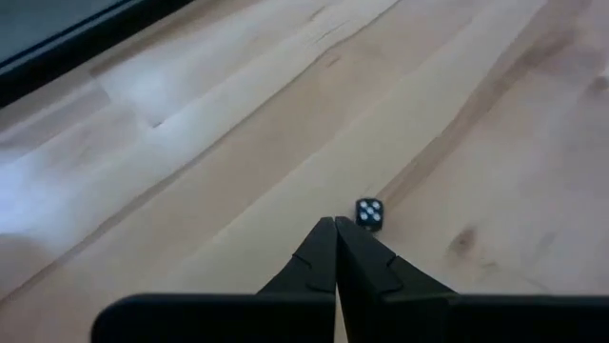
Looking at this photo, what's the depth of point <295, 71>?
21.7 centimetres
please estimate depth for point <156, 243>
16.4 centimetres
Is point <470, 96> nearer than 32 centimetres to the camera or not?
Yep
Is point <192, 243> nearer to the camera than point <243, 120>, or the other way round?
Point <192, 243>
